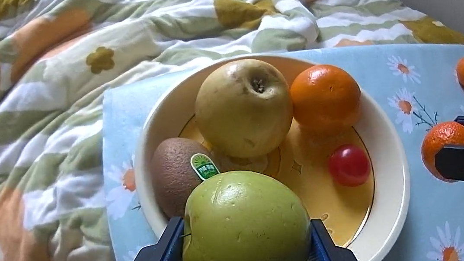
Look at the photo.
Q: Does `assert z(the green apple at pixel x=246, y=234) >= z(the yellow pear at pixel x=244, y=106)` pass, with z the distance along the camera's optical axis?
A: No
Q: Which way do you tap the cherry tomato at pixel x=348, y=165, right or left in this view, to open the gap between it and the kiwi at pixel x=174, y=172?
A: Right
Q: To crop the yellow pear at pixel x=244, y=106 out of this picture while leaving the orange at pixel x=324, y=98 in, which edge, right or left, should the crop come from?
A: Left
Q: Taking the top-left corner as the origin, which would have the minimum y pixel coordinate, the yellow pear at pixel x=244, y=106 or the cherry tomato at pixel x=348, y=165?
A: The yellow pear
Q: If the wrist camera were aimed at the cherry tomato at pixel x=348, y=165, which way should it pan to aim at the green apple at pixel x=246, y=234, left or right?
A: Left
Q: Which side should I shove the bowl at pixel x=392, y=159 from, left or right, so it slides out of the frame across the closer side edge?
A: Left
